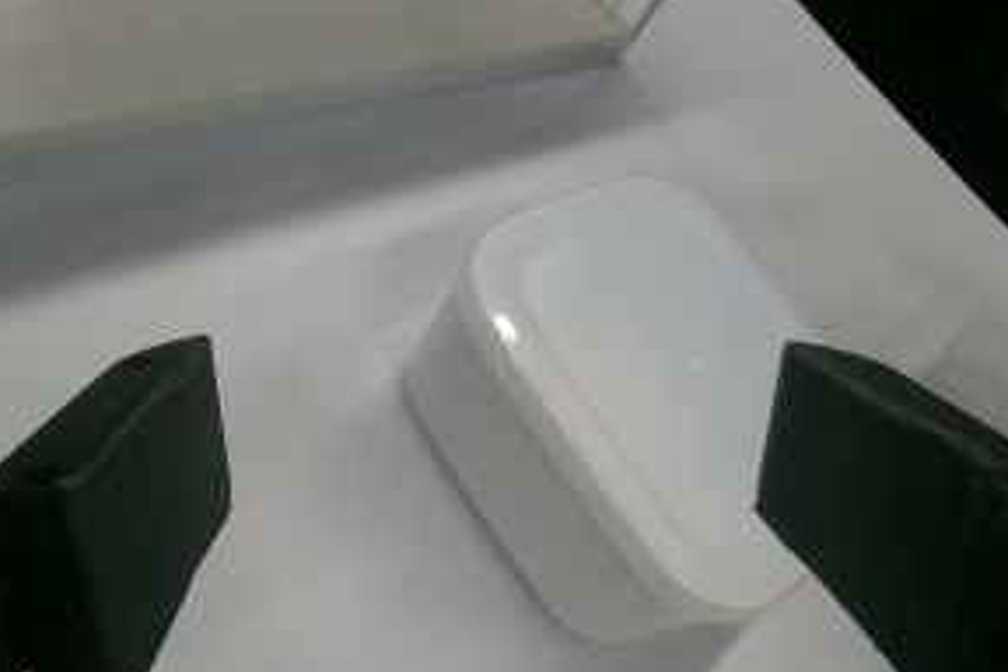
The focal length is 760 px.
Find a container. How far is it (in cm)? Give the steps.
Position in the image: (614, 390)
Endpoints: (507, 217), (767, 607)
Apparent size = √((767 − 507)² + (607 − 217)²) = 469 px
Physical size ≈ 12.1 cm
Depth = focal length × physical size ÷ apparent size = 760 × 12.1 ÷ 469 = 19.6 cm
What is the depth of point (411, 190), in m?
0.293
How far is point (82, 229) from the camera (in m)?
0.228
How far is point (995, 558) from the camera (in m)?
0.072
